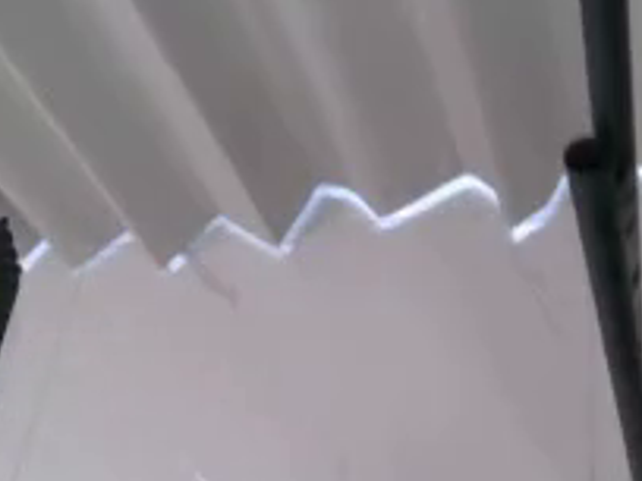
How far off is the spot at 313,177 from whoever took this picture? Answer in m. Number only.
1.55
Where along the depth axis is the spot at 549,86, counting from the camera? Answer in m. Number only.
1.33
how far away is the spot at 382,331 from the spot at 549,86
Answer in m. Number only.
0.40
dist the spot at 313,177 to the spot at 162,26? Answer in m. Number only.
0.36
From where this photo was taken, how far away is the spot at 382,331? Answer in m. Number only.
1.41
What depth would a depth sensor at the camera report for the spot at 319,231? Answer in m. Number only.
1.54
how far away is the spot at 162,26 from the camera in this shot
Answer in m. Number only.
1.29
